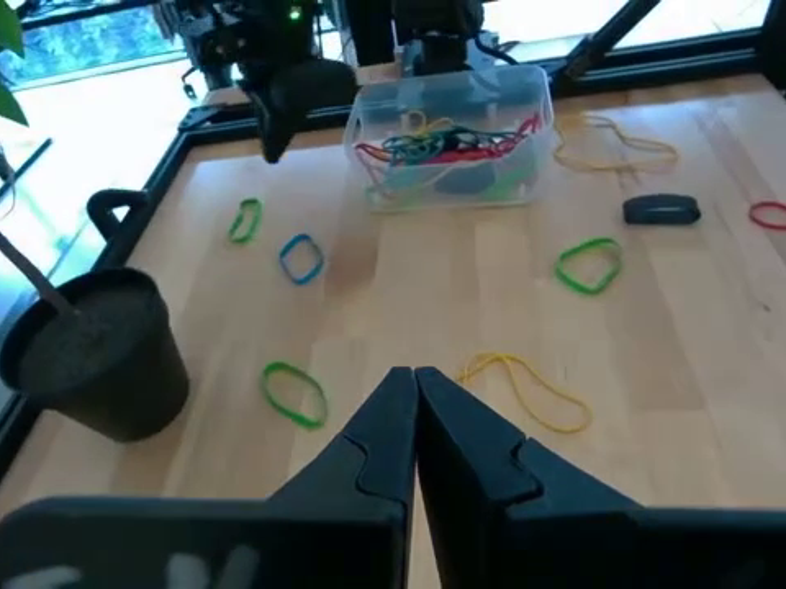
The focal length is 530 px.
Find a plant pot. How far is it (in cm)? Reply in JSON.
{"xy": [90, 362], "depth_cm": 37.4}
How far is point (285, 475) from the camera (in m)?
0.376
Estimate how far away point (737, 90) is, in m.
0.584
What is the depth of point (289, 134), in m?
0.504
